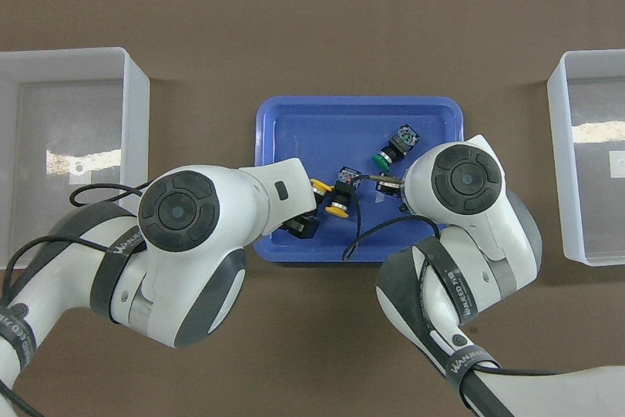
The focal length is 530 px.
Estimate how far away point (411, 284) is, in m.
0.54
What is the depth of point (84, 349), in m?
0.82
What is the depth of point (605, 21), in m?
0.92
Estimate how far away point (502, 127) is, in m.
0.90
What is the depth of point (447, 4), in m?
0.93
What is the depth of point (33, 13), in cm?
92.4
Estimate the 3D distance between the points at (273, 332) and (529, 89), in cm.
58.7
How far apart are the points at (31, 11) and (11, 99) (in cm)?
16.8
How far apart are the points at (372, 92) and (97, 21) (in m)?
0.50
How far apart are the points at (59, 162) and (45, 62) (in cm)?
16.3
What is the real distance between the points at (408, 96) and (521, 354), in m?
0.46
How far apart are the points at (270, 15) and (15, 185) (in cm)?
50.6
